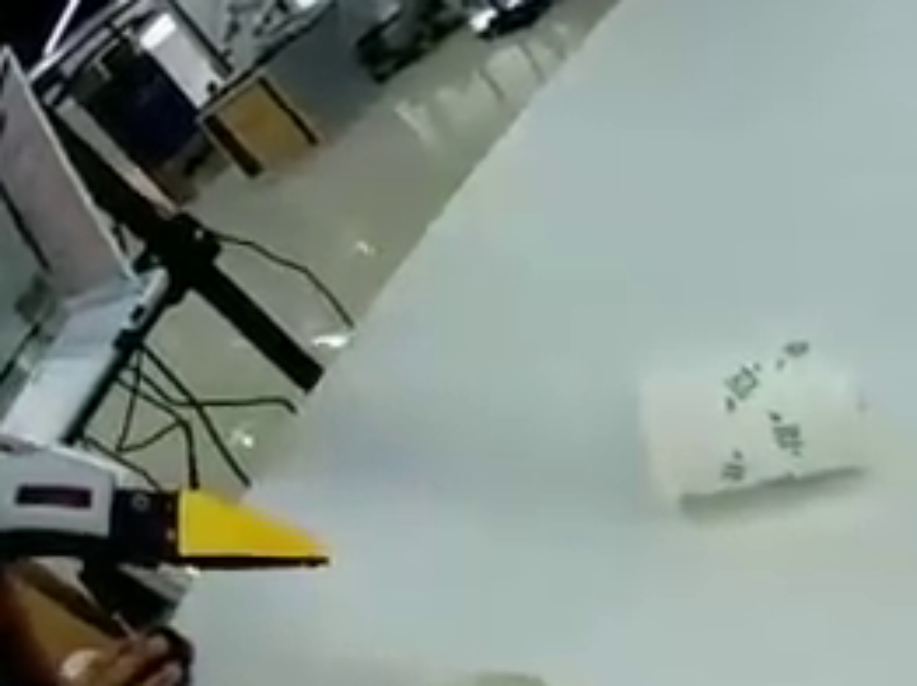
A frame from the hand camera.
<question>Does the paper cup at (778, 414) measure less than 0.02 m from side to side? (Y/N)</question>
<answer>N</answer>
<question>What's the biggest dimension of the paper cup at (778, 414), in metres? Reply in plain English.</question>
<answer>I'd guess 0.090 m.</answer>
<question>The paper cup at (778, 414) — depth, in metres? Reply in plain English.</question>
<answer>Depth: 0.271 m.</answer>
